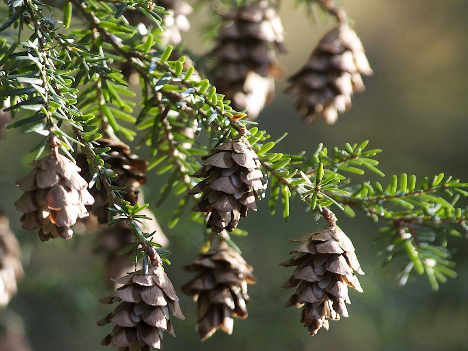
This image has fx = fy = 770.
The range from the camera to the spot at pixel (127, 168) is 126 mm.
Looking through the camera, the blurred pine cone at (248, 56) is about 153 mm away.
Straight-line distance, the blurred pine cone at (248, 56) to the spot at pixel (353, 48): 21 mm.
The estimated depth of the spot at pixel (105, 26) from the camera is 127 mm.
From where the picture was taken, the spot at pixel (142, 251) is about 117 mm away.
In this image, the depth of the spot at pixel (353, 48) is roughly 155 mm.
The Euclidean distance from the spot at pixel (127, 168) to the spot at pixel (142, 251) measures 16 mm.
